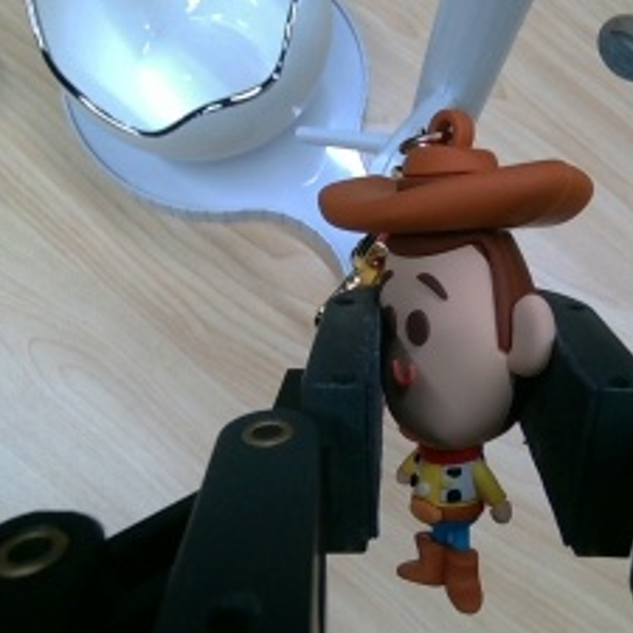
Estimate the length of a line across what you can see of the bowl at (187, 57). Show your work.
Physical size ~ 11.9 cm
Edges: (52, 70), (319, 70)
Apparent size = 319 - 52 = 267 px
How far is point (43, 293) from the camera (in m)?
0.322
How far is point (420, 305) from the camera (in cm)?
9.5
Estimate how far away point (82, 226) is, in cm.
33.2
